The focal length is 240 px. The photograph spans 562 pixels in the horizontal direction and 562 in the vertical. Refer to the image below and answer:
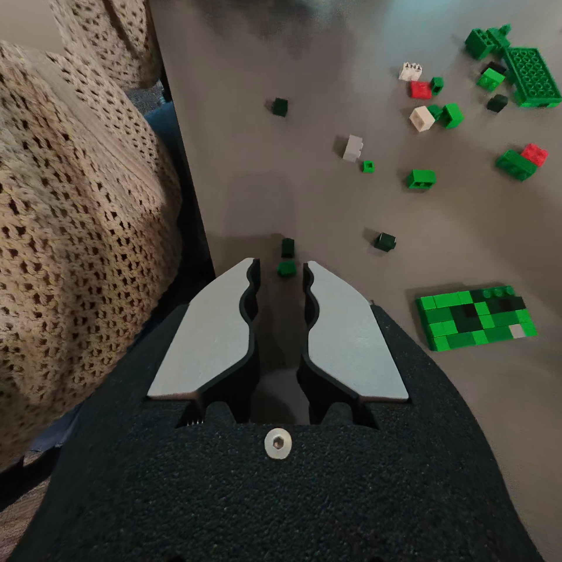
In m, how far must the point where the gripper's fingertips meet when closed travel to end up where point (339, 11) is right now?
0.272

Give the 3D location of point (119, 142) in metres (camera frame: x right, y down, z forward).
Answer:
(-0.130, -0.112, 0.190)

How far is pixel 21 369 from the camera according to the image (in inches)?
5.79

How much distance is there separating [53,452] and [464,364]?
0.506 metres

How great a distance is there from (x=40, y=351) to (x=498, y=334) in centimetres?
28.5

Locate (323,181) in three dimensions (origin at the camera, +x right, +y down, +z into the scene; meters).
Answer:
(0.031, -0.073, 0.174)

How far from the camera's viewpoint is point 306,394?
0.077 meters

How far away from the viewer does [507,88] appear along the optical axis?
0.681 ft

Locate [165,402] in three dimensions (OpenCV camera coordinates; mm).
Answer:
(-30, 31, 61)

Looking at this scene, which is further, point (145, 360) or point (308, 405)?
point (308, 405)

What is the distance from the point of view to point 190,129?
18.2cm

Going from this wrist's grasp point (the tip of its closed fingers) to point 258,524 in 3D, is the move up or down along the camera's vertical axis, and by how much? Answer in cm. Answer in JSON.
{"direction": "down", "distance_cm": 5.1}

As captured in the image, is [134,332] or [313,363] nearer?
[313,363]

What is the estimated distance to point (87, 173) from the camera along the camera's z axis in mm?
160

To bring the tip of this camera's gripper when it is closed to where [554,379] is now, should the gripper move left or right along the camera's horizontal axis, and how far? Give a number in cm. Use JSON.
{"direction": "right", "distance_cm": 16.3}

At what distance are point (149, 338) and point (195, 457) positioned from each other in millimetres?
44

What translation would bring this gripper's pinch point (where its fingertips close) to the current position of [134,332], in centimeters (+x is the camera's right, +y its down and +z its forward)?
(-12.5, 5.4, 5.8)

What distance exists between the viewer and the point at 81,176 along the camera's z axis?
0.511ft

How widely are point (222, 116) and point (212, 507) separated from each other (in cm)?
22.7

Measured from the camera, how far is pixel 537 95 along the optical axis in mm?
200

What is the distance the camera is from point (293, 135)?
0.605 ft

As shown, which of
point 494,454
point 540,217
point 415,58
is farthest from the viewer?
point 415,58

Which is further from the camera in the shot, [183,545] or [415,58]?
[415,58]

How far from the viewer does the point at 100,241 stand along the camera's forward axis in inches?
6.65

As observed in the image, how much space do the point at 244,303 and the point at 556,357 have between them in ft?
0.634

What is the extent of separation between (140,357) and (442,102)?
11.13 inches

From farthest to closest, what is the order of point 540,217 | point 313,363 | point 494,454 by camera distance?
point 540,217 > point 494,454 > point 313,363
